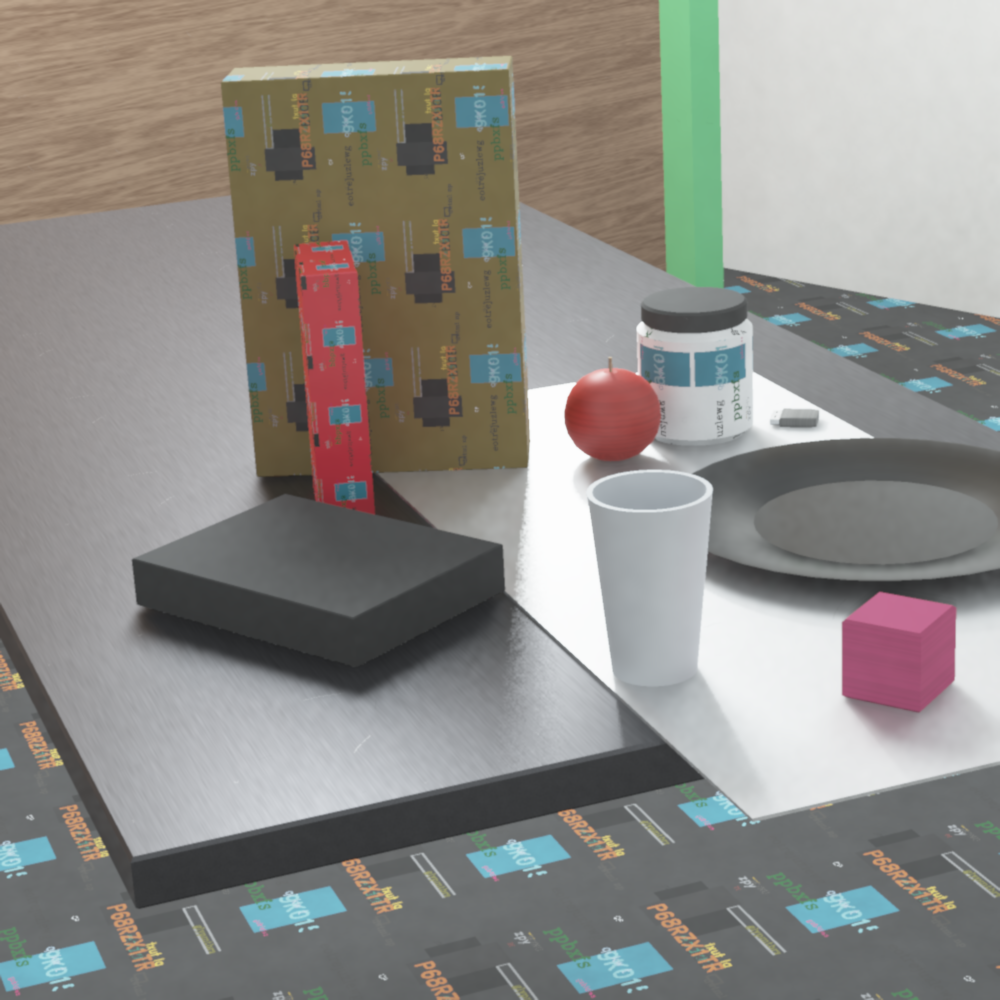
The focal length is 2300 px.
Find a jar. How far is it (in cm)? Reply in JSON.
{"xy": [698, 363], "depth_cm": 158.1}
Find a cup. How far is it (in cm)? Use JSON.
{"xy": [651, 571], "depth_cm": 119.9}
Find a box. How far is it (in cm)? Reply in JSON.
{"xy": [320, 578], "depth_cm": 131.9}
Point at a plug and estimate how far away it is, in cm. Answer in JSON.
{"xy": [795, 417], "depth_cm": 163.2}
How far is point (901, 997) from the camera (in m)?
2.481
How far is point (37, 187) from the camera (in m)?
4.191
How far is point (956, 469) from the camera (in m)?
1.501
